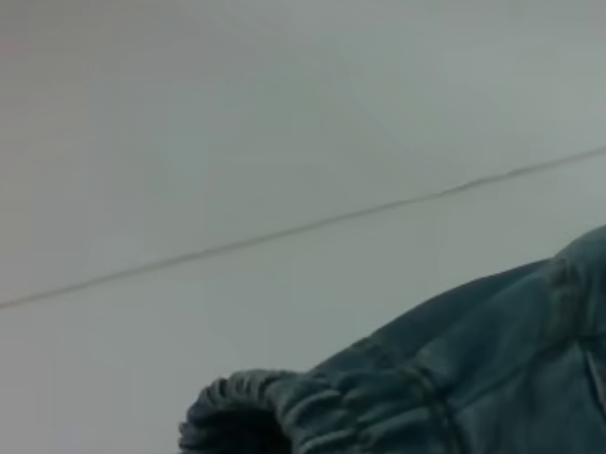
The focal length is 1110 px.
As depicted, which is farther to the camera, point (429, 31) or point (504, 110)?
point (429, 31)

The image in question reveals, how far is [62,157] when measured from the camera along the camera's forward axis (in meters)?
0.559

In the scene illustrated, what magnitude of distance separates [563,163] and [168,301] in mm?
235

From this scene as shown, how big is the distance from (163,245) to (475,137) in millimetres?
200

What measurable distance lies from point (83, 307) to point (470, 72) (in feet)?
1.155

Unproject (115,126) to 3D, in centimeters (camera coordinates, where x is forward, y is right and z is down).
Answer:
(60.0, -10.0, -5.4)

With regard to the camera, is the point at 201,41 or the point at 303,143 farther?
the point at 201,41

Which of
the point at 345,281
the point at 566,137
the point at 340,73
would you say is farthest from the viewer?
the point at 340,73

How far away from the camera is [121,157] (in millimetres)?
562

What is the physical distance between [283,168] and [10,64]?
23.8cm

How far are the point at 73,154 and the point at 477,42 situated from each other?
310 millimetres

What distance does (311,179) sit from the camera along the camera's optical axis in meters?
0.537

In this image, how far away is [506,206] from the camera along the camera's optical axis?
512mm

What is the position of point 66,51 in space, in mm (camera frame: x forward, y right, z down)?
(727, -152, -112)

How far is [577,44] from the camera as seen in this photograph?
750mm

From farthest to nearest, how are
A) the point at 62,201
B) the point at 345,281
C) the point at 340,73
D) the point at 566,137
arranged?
1. the point at 340,73
2. the point at 566,137
3. the point at 62,201
4. the point at 345,281

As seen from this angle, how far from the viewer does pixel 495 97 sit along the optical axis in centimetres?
65.1

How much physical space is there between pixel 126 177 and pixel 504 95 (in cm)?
24.0

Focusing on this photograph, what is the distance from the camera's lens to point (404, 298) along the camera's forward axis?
0.432 meters

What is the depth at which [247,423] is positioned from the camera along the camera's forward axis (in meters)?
0.303

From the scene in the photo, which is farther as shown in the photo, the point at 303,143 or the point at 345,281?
the point at 303,143

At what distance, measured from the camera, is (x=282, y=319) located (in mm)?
416

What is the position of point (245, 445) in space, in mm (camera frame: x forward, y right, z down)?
(301, -16, 60)
